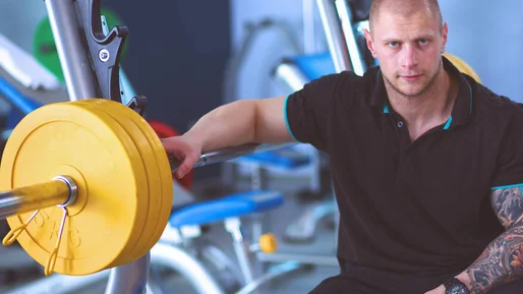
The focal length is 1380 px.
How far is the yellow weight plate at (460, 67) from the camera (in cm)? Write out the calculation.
Endpoints: (445, 52), (481, 83)
Real size ≈ 12.8 cm
Size in pixels = √((481 - 445)² + (83 - 52)²) = 48 px
Distance = focal length · real size / size in pixels = 1380 · 12.8 / 48 = 368.0 cm
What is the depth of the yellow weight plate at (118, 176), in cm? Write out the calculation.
Endpoints: (99, 98), (95, 272)
Real size ≈ 33.1 cm
Size in pixels = √((99 - 95)² + (272 - 98)²) = 174 px
Distance = focal length · real size / size in pixels = 1380 · 33.1 / 174 = 262.5 cm
